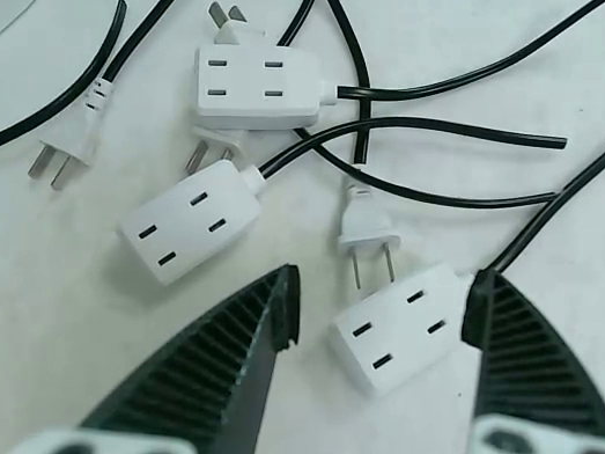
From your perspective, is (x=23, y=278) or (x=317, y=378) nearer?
(x=317, y=378)

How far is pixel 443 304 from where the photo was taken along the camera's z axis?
17.8cm

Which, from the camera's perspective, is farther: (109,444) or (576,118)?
(576,118)

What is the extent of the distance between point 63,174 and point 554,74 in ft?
0.73

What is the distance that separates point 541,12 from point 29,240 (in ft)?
0.82

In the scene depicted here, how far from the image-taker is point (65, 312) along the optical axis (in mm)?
216

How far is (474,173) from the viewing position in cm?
21.3

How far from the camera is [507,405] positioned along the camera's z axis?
0.281 feet

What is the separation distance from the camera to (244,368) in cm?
9.8

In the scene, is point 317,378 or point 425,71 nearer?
point 317,378

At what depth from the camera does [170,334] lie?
0.21 metres

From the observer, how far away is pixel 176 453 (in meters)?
0.07

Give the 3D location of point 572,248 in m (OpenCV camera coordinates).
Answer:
(0.105, 0.008, 0.198)

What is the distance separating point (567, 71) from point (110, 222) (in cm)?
20.9

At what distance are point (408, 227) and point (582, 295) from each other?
0.07 m

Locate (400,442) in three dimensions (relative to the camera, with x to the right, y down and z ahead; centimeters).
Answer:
(3.4, 7.5, 18.3)

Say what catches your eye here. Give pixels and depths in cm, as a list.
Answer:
- loose plug (367, 239): 19.5 cm

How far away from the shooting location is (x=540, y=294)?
0.636 feet
